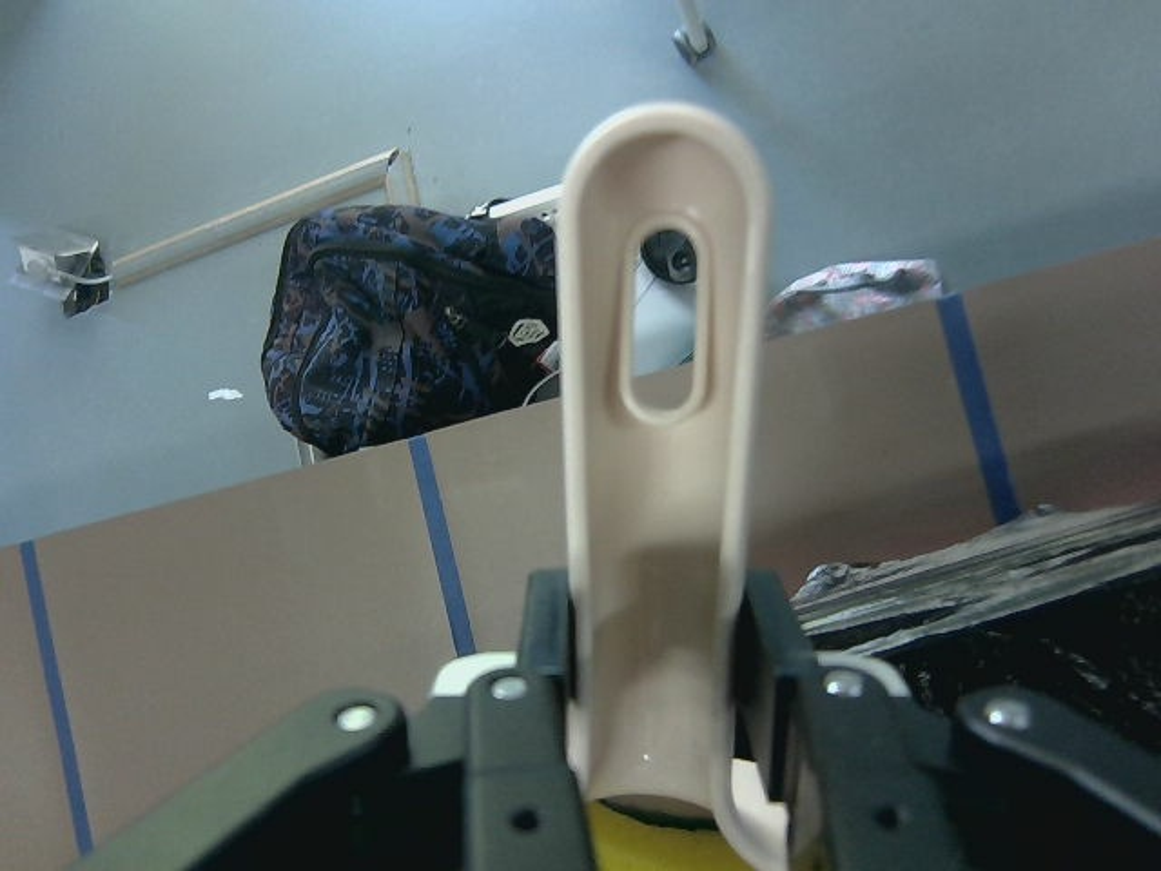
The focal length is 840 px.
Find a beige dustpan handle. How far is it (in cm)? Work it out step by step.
Position in the image: (655, 479)
Opposite edges: (566, 467), (747, 474)
Size in pixels = √((747 − 566)² + (474 − 467)²) = 181 px
Actual size ≈ 3.0 cm
Depth = focal length × actual size ÷ size in pixels = 840 × 3.0 ÷ 181 = 13.9 cm
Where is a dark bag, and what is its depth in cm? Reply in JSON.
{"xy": [412, 316], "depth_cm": 102.6}
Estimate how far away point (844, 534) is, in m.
0.342
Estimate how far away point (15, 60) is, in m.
1.699
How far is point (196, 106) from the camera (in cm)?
153.4
